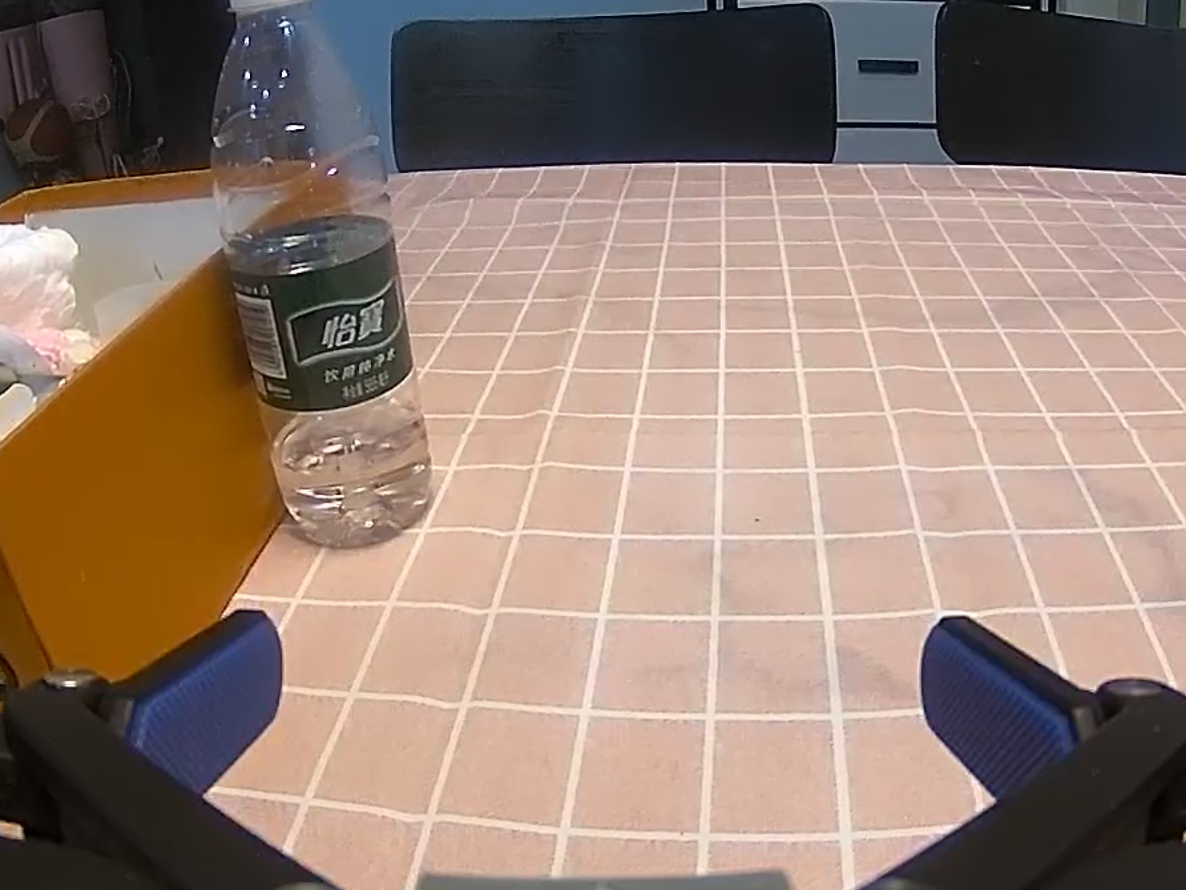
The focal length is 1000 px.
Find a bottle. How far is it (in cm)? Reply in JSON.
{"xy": [299, 162], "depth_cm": 30.1}
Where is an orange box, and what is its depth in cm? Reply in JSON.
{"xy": [122, 511], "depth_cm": 27.3}
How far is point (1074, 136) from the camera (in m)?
0.817
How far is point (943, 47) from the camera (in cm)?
85.6
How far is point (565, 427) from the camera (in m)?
0.438
